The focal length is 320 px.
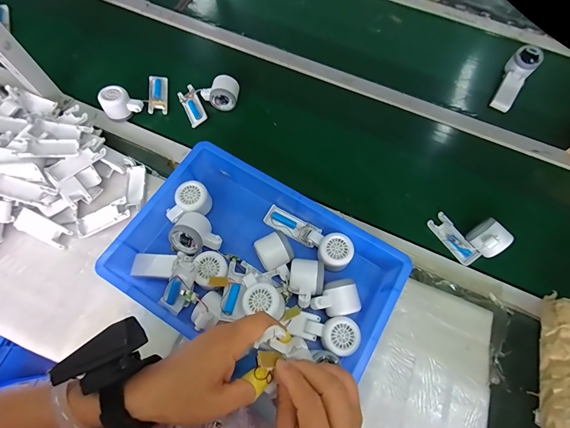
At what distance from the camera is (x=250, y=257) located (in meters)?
0.577

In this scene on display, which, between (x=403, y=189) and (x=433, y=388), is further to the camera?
(x=403, y=189)

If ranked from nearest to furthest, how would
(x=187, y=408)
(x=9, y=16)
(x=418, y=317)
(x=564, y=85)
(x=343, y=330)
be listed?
(x=187, y=408)
(x=343, y=330)
(x=418, y=317)
(x=564, y=85)
(x=9, y=16)

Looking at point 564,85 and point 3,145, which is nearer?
point 3,145

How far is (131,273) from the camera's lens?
1.789ft

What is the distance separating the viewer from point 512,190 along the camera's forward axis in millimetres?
724

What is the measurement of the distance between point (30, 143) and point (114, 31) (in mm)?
394

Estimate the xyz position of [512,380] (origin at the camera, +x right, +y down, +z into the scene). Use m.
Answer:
(0.374, 0.273, 0.525)

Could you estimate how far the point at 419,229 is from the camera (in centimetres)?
78.5

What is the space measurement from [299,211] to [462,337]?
1.141ft

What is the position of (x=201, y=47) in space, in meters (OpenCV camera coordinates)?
(-0.208, -0.418, 0.801)

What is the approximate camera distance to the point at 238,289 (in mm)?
513

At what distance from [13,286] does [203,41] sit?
2.180 ft

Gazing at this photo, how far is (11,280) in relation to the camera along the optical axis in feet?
1.833

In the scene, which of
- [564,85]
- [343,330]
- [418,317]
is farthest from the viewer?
[564,85]

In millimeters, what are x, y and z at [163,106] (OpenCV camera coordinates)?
(-272, -241, 715)

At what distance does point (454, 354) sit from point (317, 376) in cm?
37.1

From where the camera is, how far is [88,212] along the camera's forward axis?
611mm

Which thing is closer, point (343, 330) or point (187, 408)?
point (187, 408)

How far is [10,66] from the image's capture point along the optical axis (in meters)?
0.613

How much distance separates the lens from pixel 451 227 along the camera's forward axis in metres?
0.611

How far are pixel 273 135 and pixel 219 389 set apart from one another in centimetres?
68.4

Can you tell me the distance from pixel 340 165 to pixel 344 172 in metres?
0.024
